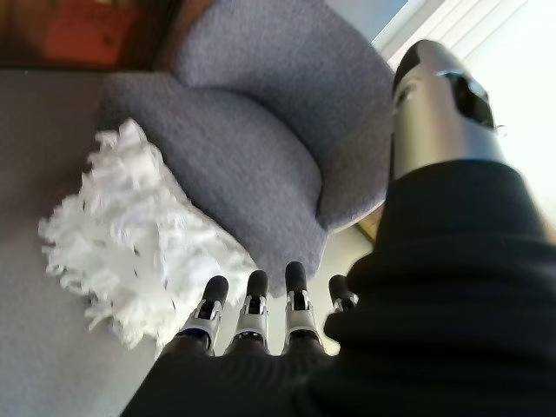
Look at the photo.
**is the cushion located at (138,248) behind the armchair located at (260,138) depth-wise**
No.

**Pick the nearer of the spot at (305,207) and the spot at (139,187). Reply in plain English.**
Between the spot at (305,207) and the spot at (139,187), the one more in the foreground is the spot at (139,187).

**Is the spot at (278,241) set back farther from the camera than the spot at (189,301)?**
Yes.

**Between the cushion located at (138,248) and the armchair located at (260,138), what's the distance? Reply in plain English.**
The distance separating the cushion located at (138,248) and the armchair located at (260,138) is roughly 436 mm.

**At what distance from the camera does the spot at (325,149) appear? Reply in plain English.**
The image puts the spot at (325,149) at a depth of 940 mm.

